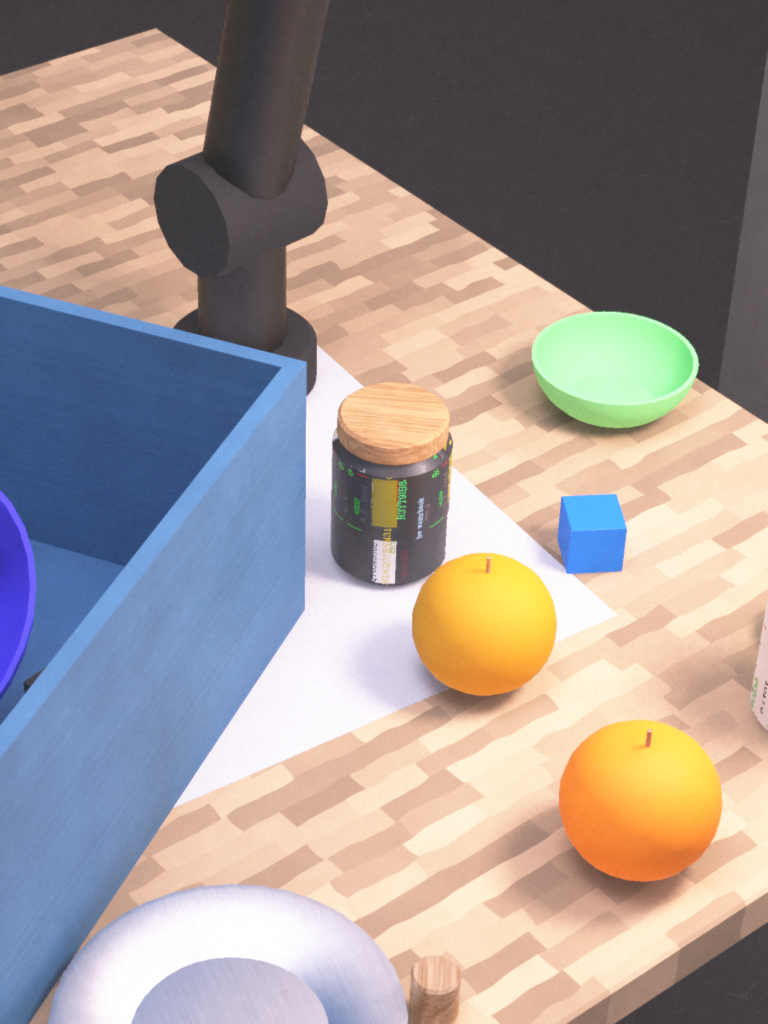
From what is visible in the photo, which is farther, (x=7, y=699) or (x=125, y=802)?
(x=7, y=699)

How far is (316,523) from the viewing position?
1.310 metres

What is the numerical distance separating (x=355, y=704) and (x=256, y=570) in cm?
9.6

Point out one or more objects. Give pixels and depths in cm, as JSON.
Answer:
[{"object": "bowl", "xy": [613, 368], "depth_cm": 143.8}, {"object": "block", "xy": [591, 533], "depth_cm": 126.1}]

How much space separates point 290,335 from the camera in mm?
1406

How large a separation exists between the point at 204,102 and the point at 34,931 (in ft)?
2.948

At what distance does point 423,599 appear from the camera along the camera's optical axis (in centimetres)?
117.1

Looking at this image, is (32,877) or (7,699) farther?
(7,699)

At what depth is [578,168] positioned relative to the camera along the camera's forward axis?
3083mm

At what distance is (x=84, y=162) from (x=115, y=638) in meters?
0.736

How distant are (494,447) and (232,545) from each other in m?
0.311

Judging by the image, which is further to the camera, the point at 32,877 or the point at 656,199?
the point at 656,199

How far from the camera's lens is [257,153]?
1282 millimetres

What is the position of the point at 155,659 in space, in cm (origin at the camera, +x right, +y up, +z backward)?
(-10.9, -7.0, -104.6)

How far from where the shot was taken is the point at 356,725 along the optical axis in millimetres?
1174

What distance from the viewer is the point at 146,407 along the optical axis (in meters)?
1.191

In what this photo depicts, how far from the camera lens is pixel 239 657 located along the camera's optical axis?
1.161 m

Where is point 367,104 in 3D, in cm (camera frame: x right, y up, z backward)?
(-2.4, 59.8, -321.6)
